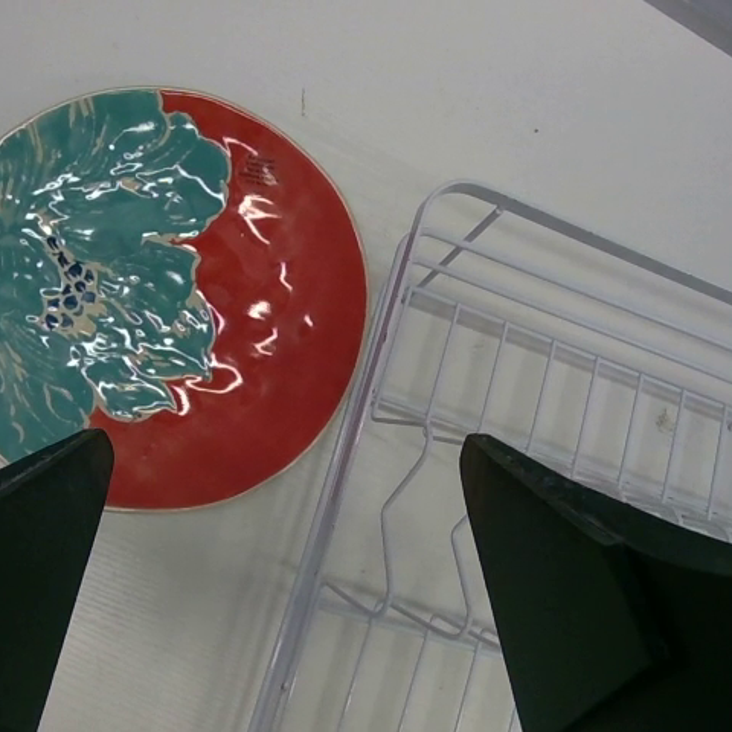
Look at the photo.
Query: If you covered the half of the photo that doesn't show the plate seen at column 147, row 263, which half would stay visible, right or left?
1: right 2: left
Result: 2: left
Query: Would rotating the camera to the right push the plate seen at column 147, row 263 further from the centre of view?
1: yes 2: no
Result: 1: yes
